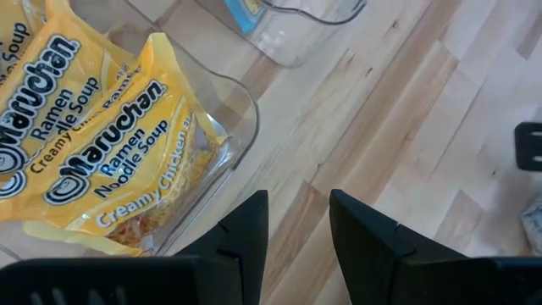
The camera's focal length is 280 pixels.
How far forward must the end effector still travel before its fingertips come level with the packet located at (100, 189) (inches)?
about 2.1 inches
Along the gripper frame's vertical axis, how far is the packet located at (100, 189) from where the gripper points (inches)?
down: 0.8 inches
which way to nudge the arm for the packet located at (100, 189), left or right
left
